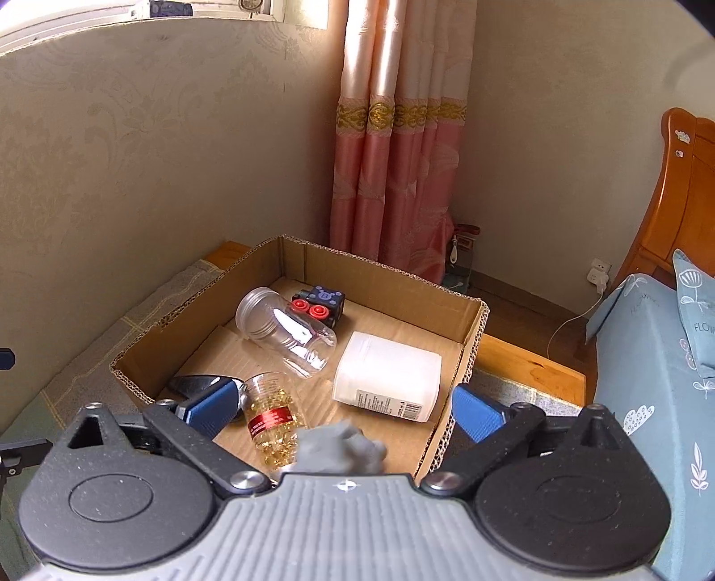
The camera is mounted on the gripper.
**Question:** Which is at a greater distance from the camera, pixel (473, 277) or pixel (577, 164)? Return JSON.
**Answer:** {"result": "pixel (473, 277)"}

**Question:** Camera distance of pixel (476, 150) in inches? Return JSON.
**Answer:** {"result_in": 42.0}

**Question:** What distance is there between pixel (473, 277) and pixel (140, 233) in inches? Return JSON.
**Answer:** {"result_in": 50.7}

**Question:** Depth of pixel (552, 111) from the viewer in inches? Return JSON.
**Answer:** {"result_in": 32.9}

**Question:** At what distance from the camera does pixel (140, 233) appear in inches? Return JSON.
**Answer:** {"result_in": 14.3}

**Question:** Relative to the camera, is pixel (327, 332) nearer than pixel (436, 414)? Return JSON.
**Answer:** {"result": false}

